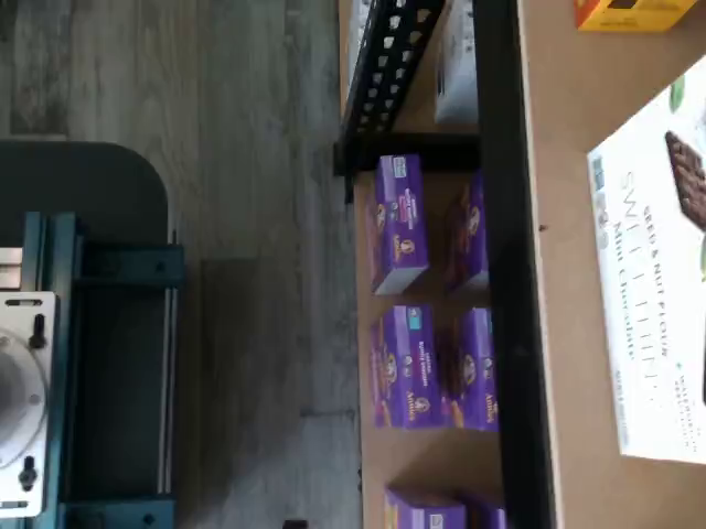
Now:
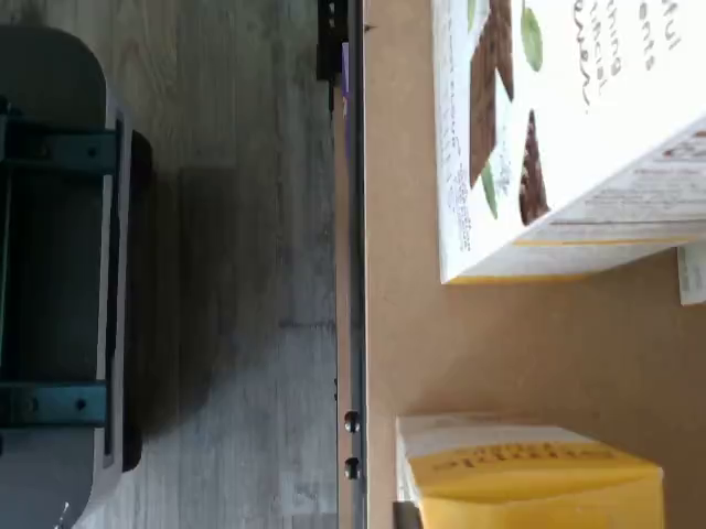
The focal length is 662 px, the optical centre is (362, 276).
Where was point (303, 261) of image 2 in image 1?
[322, 350]
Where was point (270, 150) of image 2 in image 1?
[289, 242]
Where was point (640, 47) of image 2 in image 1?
out of view
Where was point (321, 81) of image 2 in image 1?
[337, 176]
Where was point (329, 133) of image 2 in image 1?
[345, 226]
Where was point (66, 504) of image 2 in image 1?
out of view
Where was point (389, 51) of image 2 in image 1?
[561, 249]
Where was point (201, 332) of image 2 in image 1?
[222, 423]
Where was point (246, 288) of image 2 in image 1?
[267, 377]
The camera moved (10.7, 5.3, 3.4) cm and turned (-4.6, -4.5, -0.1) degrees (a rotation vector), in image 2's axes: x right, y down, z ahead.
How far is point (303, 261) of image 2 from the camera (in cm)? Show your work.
Same point in image 1: (322, 350)
Lens distortion: small
Corrected for the turn = (322, 350) rotated by (4.6, 4.5, 0.1) degrees = (374, 296)
Parallax in x = 374 - 303 = 71 px
Pixels from centre = 374 - 362 = 12 px
Depth = (focal length · move right - pixels from centre · move ahead) / parallax = (662 · 10.7 - 12 · 3.4) / 71 = (7083.4 - 40.8) / 71 = 7042.6 / 71 = 99.2 cm
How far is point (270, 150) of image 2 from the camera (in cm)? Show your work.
Same point in image 1: (289, 242)
Lens distortion: small
Corrected for the turn = (289, 242) rotated by (4.6, 4.5, 0.1) degrees = (341, 189)
Parallax in x = 341 - 270 = 71 px
Pixels from centre = 341 - 362 = -21 px
Depth = (focal length · move right - pixels from centre · move ahead) / parallax = (662 · 10.7 - (-21) · 3.4) / 71 = (7083.4 - (-71.4)) / 71 = 7154.8 / 71 = 100.8 cm
